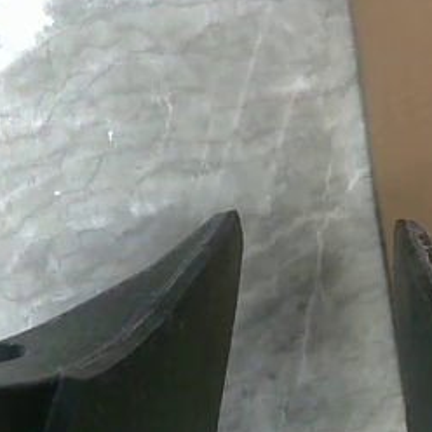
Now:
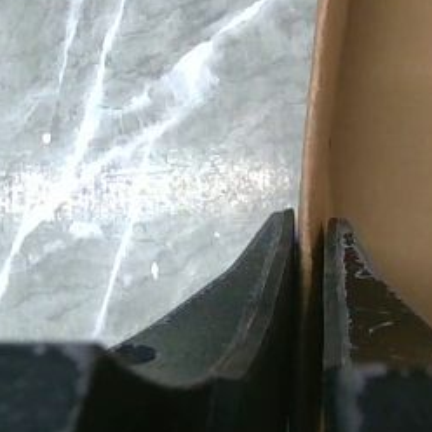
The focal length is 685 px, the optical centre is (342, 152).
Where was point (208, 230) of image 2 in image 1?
[46, 188]
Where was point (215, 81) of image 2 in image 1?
[49, 22]
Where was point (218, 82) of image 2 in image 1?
[53, 24]
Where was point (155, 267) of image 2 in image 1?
out of view
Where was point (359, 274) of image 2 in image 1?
on the gripper
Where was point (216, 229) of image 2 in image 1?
[57, 186]
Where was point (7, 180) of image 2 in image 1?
out of view
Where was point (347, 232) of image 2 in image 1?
on the gripper
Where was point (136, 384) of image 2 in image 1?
on the gripper
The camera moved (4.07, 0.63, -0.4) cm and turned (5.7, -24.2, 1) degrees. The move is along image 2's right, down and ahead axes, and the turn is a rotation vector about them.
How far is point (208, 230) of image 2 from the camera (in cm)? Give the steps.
Match in image 1: (46, 188)
Lens distortion: small
Without the rotation = (46, 188) rotated by (-5.7, 24.2, -1) degrees = (352, 254)
Parallax in x = 352 - 208 = 144 px
Pixels from centre = 352 - 342 = 10 px
Depth = (focal length · move right - pixels from centre · move ahead) / parallax = (685 · 4.07 - 10 · (-0.4)) / 144 = (2787.95 - (-4)) / 144 = 2791.95 / 144 = 19.4 cm
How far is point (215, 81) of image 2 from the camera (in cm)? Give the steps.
Match in image 1: (49, 22)
Lens distortion: small
Without the rotation = (49, 22) rotated by (-5.7, 24.2, -1) degrees = (355, 102)
Parallax in x = 355 - 215 = 140 px
Pixels from centre = 355 - 342 = 13 px
Depth = (focal length · move right - pixels from centre · move ahead) / parallax = (685 · 4.07 - 13 · (-0.4)) / 140 = (2787.95 - (-5.2)) / 140 = 2793.15 / 140 = 20.0 cm
